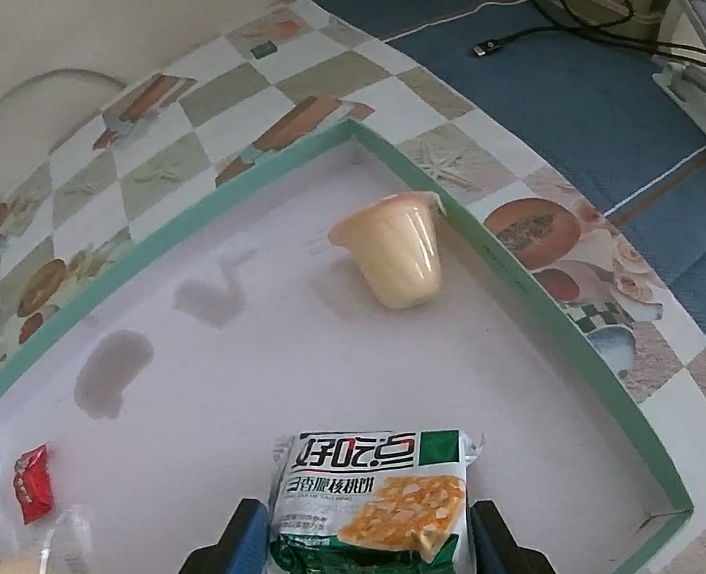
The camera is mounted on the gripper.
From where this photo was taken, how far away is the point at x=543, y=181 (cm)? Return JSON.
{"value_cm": 21.2}

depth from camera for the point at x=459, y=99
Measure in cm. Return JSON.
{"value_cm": 25.6}

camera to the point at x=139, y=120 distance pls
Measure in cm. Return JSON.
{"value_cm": 32.9}

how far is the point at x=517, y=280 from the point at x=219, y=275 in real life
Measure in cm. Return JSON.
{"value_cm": 14.0}

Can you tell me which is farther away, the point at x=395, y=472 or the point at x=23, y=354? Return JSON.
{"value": "point at x=23, y=354"}

